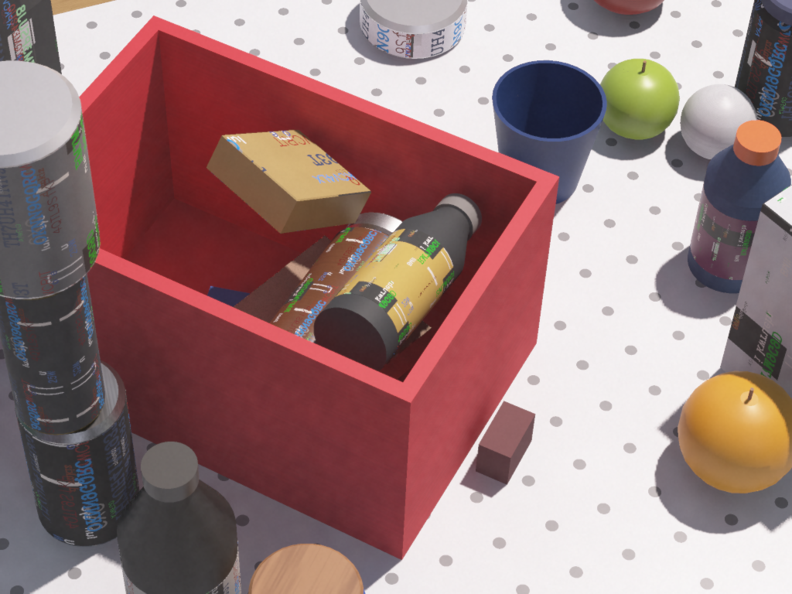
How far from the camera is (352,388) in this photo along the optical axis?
3.622 feet

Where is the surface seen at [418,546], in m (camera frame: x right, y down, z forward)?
(0.014, 0.159, 1.223)

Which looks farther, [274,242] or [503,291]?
[274,242]

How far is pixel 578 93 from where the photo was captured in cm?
139.7

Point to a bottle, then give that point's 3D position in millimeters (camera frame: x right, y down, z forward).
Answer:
(735,205), at (229, -62, 1294)

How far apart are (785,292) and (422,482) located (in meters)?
0.261

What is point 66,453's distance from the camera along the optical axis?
3.711 ft

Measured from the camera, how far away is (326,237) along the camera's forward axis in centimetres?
130.7

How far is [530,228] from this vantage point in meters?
1.183

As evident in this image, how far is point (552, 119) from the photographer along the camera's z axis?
142.3 cm

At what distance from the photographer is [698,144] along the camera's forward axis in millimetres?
1417

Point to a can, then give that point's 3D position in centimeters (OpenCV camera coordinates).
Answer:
(53, 360), at (-19.0, 3.5, 106.3)

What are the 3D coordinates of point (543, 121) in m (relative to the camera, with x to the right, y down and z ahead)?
(0.110, -0.131, 1.425)

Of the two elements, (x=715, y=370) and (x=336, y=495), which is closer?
(x=336, y=495)

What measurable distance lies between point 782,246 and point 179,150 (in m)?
0.433

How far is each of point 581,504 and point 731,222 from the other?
0.735 feet

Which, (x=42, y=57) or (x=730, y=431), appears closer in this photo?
(x=730, y=431)

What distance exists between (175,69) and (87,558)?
1.092 feet

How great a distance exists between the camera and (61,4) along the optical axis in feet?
8.483
